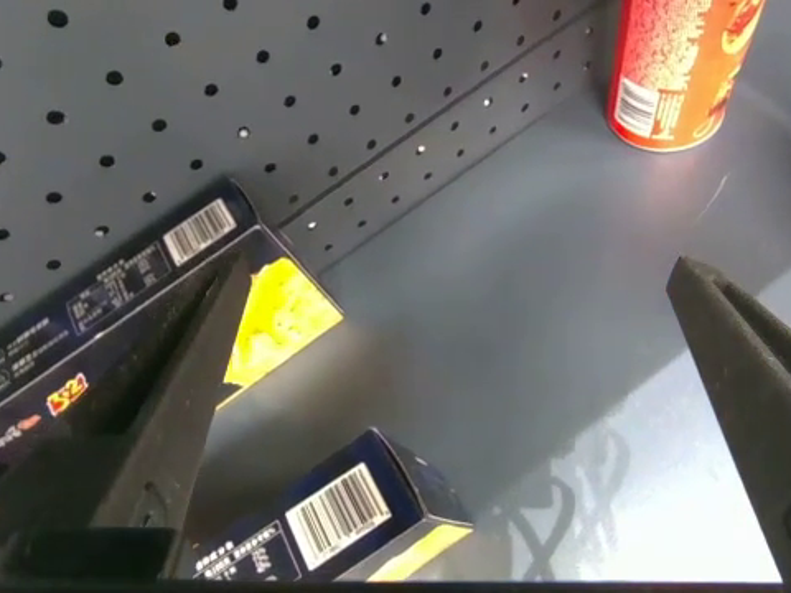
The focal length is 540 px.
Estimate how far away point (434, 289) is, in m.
0.312
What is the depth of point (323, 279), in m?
0.330
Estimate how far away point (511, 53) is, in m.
0.292
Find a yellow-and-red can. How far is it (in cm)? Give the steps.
Pixel: (686, 38)
Edges: (616, 61), (733, 79)
Apparent size = √((733 − 616)² + (79 − 61)²) = 118 px
True size ≈ 5.8 cm
Distance from the camera = focal length × true size / apparent size = 540 × 5.8 / 118 = 26.5 cm
